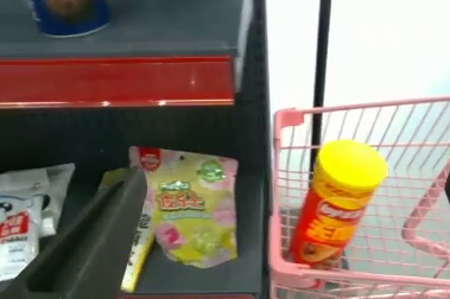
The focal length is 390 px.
- Let me know whether the yellow lid exceeds 5 in in width.
- no
- What's farther from the viewpoint: the can at [67, 1] or the yellow lid?
- the yellow lid
- Along the viewing direction, how far away is the white packet at [8, 193]? In inches, please.
- ~28.8 in
